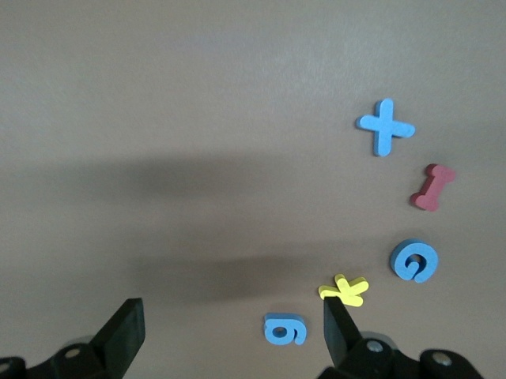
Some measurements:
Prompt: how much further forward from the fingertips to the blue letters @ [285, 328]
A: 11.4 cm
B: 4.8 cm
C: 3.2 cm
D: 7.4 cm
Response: D

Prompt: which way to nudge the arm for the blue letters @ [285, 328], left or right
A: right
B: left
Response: A

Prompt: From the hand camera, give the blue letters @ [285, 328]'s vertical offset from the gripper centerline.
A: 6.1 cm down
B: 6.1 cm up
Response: A

